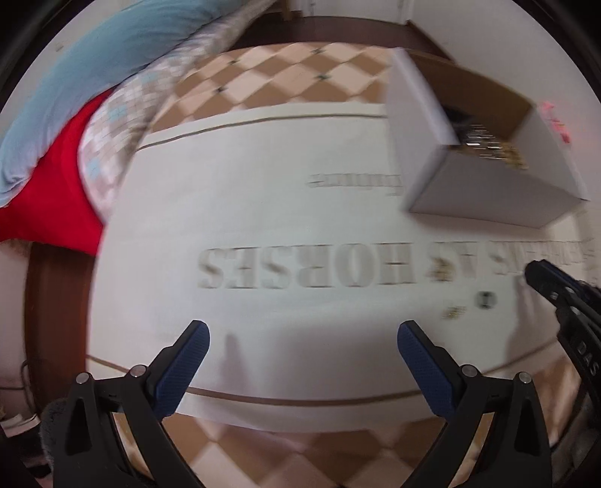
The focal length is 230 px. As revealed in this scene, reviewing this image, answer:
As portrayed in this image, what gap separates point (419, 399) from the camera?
4.61 inches

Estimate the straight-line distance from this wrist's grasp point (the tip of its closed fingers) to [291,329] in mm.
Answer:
15

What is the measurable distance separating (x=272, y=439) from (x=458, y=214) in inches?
8.20

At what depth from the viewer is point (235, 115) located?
194mm

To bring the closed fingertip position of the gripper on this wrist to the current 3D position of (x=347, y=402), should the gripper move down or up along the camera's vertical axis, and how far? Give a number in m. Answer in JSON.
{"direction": "down", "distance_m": 0.058}

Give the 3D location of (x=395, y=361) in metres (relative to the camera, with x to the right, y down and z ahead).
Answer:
(0.059, 0.068, 0.127)

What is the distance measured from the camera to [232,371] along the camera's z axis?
13.2cm

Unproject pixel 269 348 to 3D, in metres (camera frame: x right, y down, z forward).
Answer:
(-0.021, 0.058, 0.135)

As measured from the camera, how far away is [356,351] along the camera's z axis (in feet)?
0.428

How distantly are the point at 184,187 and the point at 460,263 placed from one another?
0.228m

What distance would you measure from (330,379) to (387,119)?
0.716ft

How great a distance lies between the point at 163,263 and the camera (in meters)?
0.155

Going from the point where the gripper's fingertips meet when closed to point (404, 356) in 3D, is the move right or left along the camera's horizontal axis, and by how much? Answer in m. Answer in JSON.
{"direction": "right", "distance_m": 0.052}

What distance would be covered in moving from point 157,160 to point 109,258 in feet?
0.356

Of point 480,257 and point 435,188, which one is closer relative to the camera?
point 435,188

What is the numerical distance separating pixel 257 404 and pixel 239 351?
1.49 inches

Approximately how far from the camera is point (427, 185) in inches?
4.56

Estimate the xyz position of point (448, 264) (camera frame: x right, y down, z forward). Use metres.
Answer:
(0.104, 0.006, 0.141)

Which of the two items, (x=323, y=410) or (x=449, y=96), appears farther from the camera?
(x=449, y=96)

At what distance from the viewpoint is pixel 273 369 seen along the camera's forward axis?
0.430ft

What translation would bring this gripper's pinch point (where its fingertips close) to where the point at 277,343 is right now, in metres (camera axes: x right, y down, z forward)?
(-0.015, 0.020, 0.005)

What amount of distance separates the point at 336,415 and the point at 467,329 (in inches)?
4.23

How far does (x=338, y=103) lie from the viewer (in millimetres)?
189

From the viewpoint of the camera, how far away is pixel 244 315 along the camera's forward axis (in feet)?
0.464
